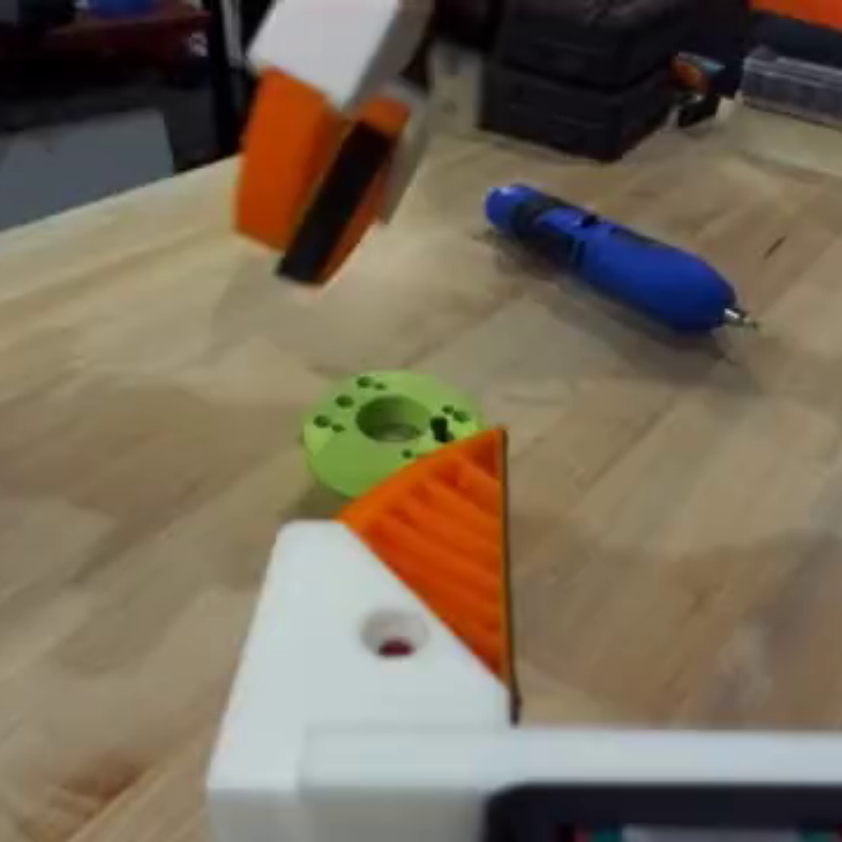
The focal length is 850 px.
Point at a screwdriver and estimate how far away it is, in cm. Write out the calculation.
Position in the image: (616, 253)
Edges: (603, 295), (631, 231)
Span in pixels = √((631 − 603)² + (295 − 231)²) = 70 px
True span ≈ 4.6 cm
Distance = focal length × true span / span in pixels = 850 × 4.6 / 70 = 55.9 cm
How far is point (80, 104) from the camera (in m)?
1.495
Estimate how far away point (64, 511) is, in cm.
38.8
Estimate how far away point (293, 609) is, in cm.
15.9
